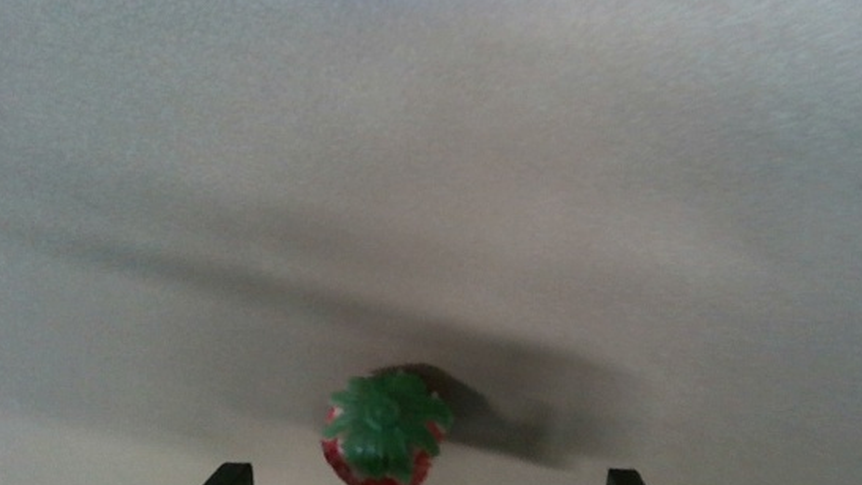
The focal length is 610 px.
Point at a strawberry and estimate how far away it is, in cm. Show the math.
Pixel: (389, 424)
Endpoints: (339, 477), (427, 388)
Apparent size = √((427 − 339)² + (477 − 388)²) = 125 px
True size ≈ 3.2 cm
Distance = focal length × true size / apparent size = 610 × 3.2 / 125 = 15.6 cm
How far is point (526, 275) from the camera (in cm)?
14.7
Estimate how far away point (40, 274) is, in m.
0.161
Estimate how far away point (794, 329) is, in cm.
14.5
